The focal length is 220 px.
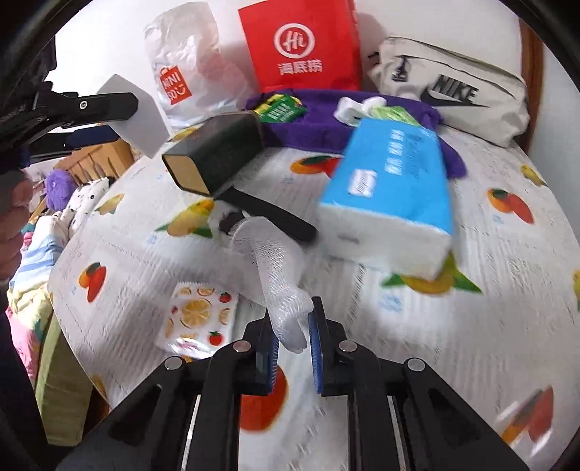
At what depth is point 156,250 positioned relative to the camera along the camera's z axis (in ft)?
0.685

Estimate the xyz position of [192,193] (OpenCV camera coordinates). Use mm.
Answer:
(-135, -70, 267)

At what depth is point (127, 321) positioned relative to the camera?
15.9 centimetres

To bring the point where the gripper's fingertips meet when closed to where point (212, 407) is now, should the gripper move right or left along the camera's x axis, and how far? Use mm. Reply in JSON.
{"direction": "left", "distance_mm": 24}

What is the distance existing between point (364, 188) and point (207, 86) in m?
0.455

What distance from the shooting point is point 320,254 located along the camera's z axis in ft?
0.576

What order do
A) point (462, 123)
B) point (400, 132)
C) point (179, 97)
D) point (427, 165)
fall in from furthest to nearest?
1. point (179, 97)
2. point (462, 123)
3. point (400, 132)
4. point (427, 165)

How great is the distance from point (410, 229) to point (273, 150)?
0.240 metres

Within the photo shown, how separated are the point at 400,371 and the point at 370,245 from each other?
0.301 ft

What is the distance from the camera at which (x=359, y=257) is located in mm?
158

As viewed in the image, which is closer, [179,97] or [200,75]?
[200,75]

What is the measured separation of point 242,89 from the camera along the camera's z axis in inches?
16.46

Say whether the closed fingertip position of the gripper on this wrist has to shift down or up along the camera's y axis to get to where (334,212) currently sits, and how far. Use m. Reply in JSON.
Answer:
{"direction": "up", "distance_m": 0.057}

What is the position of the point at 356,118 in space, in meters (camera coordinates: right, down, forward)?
(0.084, -0.176, 0.262)

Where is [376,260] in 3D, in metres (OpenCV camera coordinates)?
(0.059, 0.010, 0.153)

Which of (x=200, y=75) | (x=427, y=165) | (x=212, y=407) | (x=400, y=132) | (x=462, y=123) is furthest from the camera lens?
(x=200, y=75)

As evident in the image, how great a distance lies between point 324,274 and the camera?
6.43 inches

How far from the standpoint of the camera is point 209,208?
239mm

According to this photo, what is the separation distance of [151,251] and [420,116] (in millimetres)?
425

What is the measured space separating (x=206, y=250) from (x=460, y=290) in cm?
22.0

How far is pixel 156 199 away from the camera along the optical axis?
0.278 metres

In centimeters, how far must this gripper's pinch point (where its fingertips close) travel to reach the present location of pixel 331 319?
2.9

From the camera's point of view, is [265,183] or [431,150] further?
[265,183]

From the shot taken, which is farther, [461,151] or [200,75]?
[200,75]

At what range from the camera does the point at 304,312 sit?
0.102 m

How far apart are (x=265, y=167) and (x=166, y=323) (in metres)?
0.213

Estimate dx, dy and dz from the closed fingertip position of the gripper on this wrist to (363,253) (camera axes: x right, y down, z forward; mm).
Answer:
(48, -31, 24)
